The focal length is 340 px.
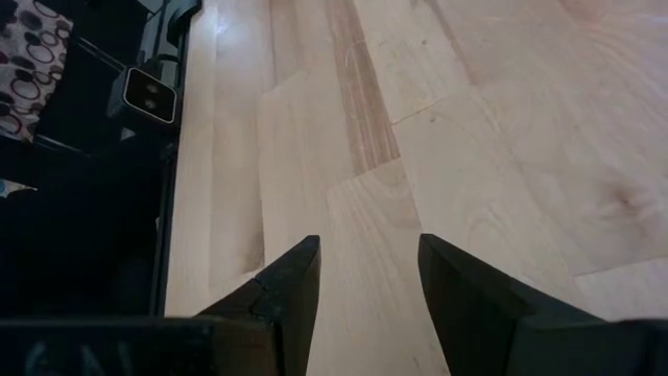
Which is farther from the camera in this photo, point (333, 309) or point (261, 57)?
point (261, 57)

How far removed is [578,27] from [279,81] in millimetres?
179

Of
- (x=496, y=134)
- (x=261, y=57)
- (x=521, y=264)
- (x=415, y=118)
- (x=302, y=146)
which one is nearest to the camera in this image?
(x=521, y=264)

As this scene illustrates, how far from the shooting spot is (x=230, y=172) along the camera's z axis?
24.1cm

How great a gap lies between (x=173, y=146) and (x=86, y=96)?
213.1cm

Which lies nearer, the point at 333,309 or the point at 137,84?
the point at 333,309

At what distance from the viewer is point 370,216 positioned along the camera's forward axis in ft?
0.55

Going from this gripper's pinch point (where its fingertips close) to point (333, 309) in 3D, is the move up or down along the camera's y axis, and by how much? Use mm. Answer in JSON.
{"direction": "down", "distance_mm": 39}

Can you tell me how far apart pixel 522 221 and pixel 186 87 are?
30.8 centimetres

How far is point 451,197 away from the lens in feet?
0.50

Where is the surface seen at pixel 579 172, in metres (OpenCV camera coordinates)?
(0.094, -0.007, 0.128)

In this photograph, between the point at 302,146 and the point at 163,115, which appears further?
the point at 163,115

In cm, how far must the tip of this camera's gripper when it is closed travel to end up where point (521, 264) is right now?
6.4

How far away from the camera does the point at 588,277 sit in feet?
0.38

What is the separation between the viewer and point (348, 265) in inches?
6.55

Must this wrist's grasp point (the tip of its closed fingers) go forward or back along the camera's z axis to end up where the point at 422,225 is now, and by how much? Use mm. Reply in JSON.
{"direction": "forward", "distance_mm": 44}

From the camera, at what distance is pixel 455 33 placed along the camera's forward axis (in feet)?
0.59

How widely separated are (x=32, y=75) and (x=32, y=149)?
42.1 centimetres

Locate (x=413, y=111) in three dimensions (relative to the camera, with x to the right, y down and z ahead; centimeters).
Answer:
(4.1, -4.1, 17.8)

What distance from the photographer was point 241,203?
223 millimetres

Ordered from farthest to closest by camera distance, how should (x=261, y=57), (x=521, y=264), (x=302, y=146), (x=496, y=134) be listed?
(x=261, y=57)
(x=302, y=146)
(x=496, y=134)
(x=521, y=264)

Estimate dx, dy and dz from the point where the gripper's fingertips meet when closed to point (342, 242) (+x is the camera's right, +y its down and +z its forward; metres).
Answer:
(-0.007, 0.008, 0.063)

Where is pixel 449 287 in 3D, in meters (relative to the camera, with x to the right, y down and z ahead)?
(0.028, 0.024, 0.082)

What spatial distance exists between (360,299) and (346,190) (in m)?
0.06

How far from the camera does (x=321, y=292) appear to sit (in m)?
0.17

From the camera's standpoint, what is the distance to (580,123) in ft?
0.44

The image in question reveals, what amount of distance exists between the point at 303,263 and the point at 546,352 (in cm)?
5.1
